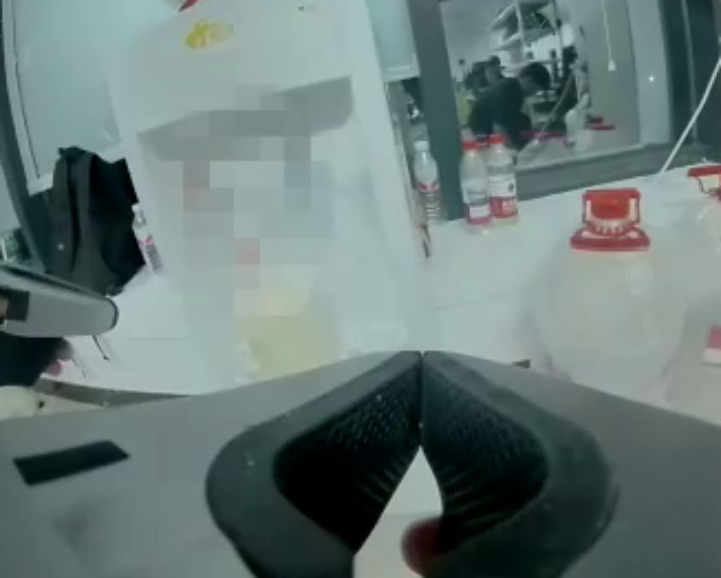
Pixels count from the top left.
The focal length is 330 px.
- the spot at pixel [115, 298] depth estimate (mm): 968
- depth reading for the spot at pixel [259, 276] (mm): 412
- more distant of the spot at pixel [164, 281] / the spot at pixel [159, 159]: spot at pixel [164, 281]
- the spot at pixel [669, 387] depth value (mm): 478
